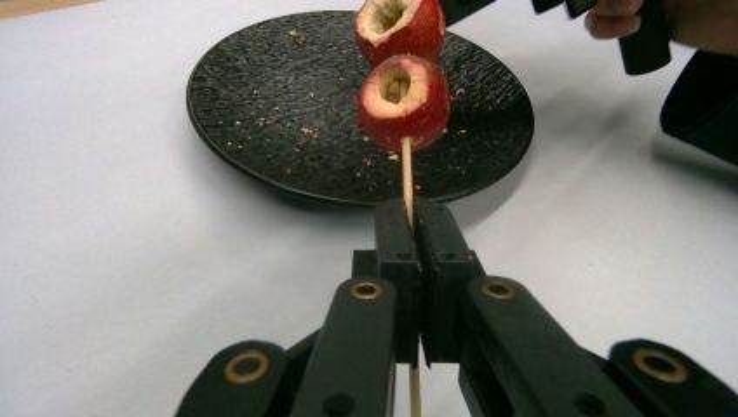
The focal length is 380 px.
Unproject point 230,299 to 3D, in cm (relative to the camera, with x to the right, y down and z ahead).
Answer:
(-5.7, 3.8, 15.6)

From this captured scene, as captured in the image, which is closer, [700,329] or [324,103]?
[700,329]

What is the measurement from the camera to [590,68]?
12.89 inches

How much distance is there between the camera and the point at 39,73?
24.7 cm

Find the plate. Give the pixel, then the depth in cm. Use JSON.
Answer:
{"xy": [261, 105], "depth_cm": 22.5}

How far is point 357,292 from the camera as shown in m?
0.073

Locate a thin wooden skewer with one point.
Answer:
(406, 178)

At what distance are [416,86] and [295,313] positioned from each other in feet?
0.343

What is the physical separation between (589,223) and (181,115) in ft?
0.809

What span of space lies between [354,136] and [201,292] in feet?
0.382

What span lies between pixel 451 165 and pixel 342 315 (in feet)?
0.494

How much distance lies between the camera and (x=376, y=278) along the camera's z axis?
76 millimetres

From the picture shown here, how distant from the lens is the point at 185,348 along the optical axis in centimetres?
14.2

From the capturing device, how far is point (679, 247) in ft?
0.649

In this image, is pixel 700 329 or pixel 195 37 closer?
pixel 700 329

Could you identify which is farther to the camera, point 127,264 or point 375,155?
point 375,155

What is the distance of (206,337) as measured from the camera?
0.475 ft

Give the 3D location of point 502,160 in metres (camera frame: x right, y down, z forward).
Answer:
(0.072, -0.025, 0.201)

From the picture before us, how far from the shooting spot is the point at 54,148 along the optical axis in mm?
204
